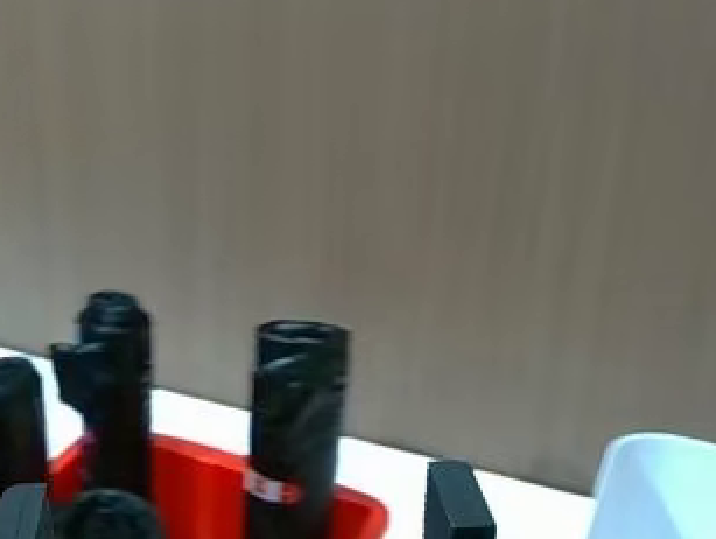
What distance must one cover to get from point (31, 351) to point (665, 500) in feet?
1.599

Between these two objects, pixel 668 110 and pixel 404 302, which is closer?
pixel 668 110

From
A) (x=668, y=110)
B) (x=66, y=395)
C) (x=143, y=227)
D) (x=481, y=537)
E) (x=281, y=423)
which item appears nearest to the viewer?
(x=481, y=537)

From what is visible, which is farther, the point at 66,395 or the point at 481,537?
the point at 66,395

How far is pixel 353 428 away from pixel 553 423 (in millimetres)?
137

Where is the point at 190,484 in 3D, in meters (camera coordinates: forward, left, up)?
(0.505, 0.093, -0.118)

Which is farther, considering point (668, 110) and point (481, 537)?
point (668, 110)

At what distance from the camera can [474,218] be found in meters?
0.585

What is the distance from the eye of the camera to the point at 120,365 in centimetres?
44.9

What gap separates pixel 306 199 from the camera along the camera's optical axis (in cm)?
61.3

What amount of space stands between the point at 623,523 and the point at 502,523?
0.431 ft

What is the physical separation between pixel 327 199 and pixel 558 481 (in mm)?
238

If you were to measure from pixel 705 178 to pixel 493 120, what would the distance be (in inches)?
4.69

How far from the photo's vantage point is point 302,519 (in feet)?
1.448

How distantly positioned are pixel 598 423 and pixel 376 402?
143mm

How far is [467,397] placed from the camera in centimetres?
63.1

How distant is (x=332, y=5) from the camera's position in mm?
564

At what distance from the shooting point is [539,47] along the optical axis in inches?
21.20

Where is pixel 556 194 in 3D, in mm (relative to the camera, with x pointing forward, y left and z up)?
(566, -115, 45)

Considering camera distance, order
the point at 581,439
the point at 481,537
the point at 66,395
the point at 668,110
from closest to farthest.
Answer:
the point at 481,537 < the point at 66,395 < the point at 668,110 < the point at 581,439

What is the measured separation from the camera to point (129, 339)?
0.448 m

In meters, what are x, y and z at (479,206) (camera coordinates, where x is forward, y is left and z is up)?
(0.582, -0.073, 0.039)

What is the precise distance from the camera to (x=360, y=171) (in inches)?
23.48
